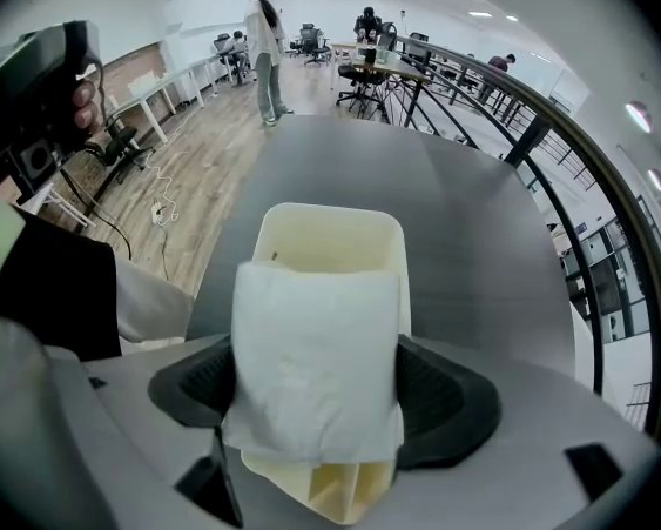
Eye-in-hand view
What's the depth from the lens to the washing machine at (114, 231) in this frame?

I don't see a washing machine.

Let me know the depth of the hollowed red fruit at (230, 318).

The camera can't see the hollowed red fruit from here.

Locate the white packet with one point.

(314, 356)

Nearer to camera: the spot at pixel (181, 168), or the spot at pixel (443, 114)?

The spot at pixel (181, 168).

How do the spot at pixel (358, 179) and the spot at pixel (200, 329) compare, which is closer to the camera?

The spot at pixel (200, 329).

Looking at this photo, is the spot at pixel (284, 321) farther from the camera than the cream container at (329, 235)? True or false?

False.

